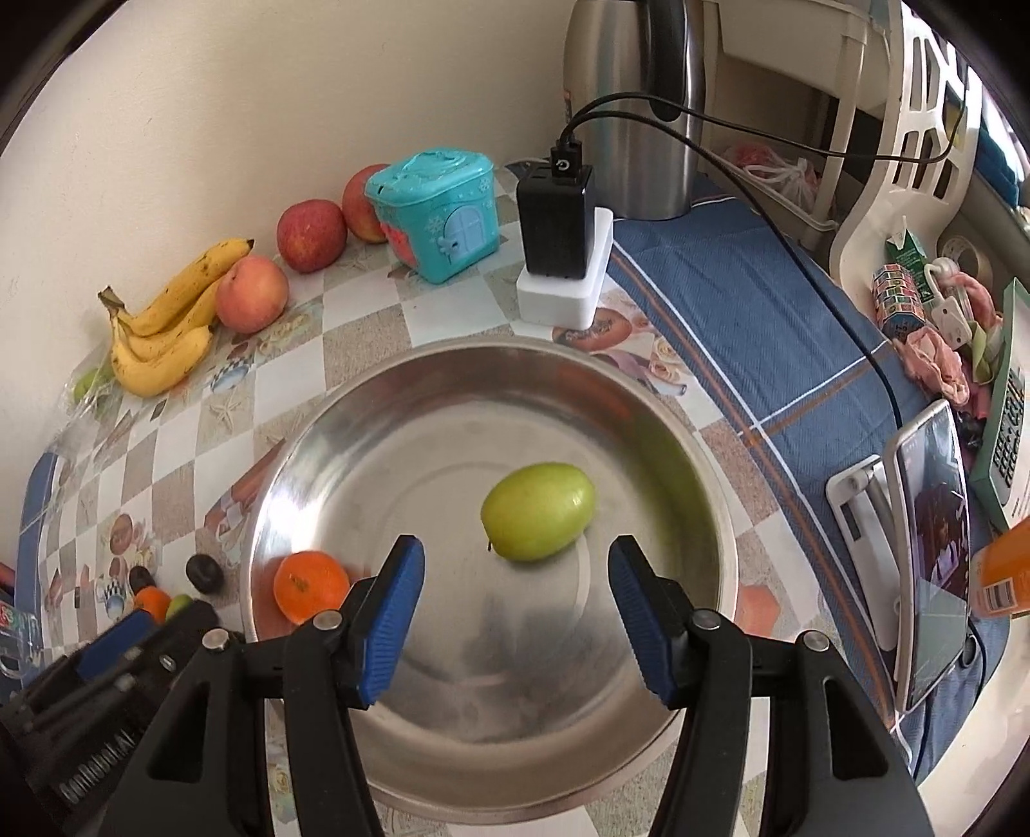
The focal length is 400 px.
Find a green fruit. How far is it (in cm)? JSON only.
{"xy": [538, 510], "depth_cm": 15.8}
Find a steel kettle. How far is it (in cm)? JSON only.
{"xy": [631, 158], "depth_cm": 26.6}
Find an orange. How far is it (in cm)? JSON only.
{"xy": [309, 585], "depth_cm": 15.7}
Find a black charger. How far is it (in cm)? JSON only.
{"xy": [555, 199], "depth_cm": 17.7}
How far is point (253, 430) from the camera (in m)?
0.243
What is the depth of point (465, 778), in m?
0.124
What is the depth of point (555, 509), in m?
0.159
